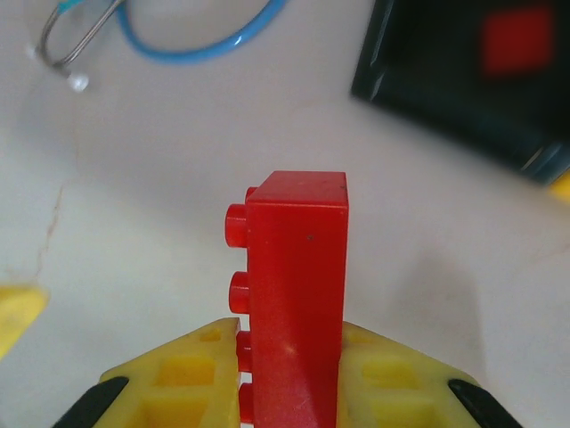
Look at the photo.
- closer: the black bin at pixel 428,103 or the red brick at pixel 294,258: the red brick
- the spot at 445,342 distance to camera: 9 in
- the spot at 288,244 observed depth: 3 in
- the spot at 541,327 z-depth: 8 in
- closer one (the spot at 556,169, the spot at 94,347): the spot at 556,169
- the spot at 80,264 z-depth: 12 in
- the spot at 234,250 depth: 10 in
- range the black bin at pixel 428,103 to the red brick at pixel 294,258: 6 in
